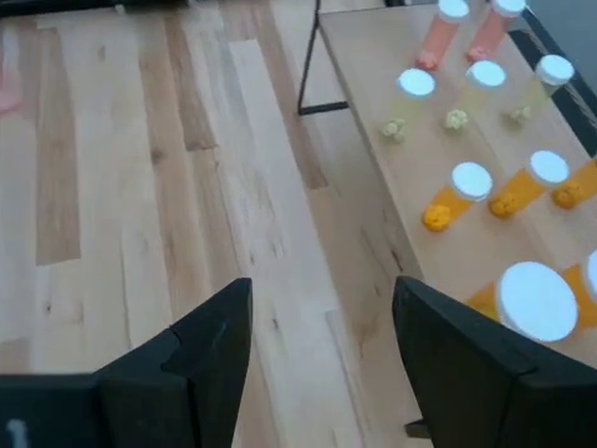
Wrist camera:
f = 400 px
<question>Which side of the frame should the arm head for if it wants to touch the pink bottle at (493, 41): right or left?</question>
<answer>right</answer>
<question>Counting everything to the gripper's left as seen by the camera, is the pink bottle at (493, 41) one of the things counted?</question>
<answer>no</answer>
